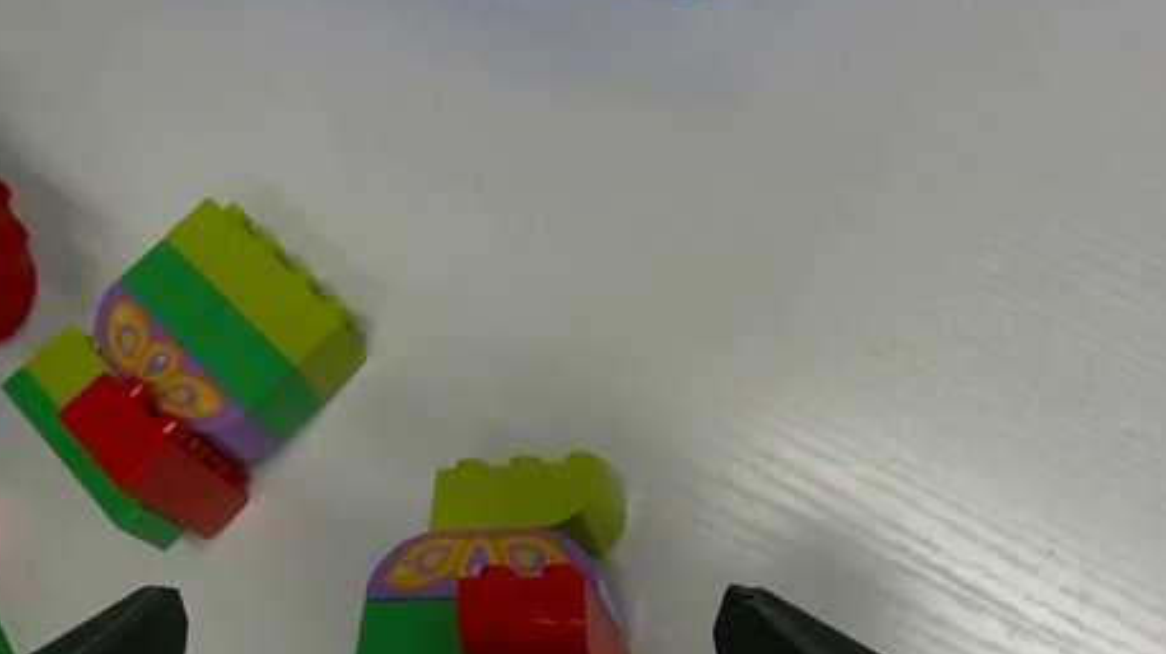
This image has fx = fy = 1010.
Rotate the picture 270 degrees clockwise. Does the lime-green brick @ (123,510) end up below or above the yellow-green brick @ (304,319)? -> below
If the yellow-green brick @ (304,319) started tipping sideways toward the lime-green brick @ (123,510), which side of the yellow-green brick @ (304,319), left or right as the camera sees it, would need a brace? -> left
